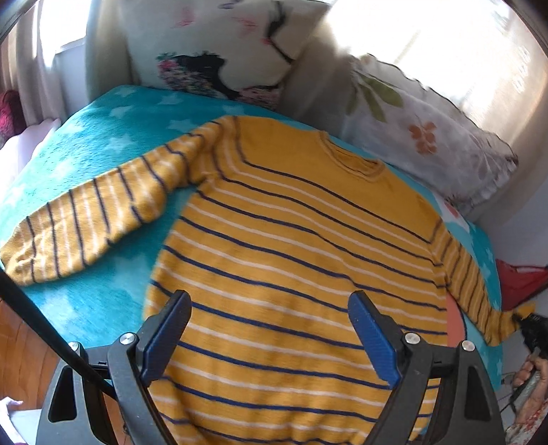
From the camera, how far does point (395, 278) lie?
0.265m

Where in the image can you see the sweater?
[290, 249]

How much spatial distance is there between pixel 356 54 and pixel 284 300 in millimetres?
435

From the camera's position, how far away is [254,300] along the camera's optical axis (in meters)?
0.203

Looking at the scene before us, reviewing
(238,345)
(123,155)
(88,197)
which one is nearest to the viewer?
(238,345)

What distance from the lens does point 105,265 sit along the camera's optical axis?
0.591ft

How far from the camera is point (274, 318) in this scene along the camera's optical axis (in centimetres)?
19.8

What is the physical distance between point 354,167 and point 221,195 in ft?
0.827

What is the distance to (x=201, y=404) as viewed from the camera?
136mm

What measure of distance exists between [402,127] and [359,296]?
0.410 metres

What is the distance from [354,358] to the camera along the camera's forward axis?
7.41 inches

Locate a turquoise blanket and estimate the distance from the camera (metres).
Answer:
[104,142], 0.270 metres

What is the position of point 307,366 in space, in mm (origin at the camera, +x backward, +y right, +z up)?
(-177, 33, -139)

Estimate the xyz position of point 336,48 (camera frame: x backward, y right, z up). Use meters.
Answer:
(-0.311, 0.122, 0.337)

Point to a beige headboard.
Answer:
[309, 85]

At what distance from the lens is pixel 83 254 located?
171 millimetres

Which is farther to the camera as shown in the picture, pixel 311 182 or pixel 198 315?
pixel 311 182

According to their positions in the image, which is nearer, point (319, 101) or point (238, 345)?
point (238, 345)

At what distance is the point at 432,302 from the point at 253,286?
280 mm

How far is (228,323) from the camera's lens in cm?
18.5
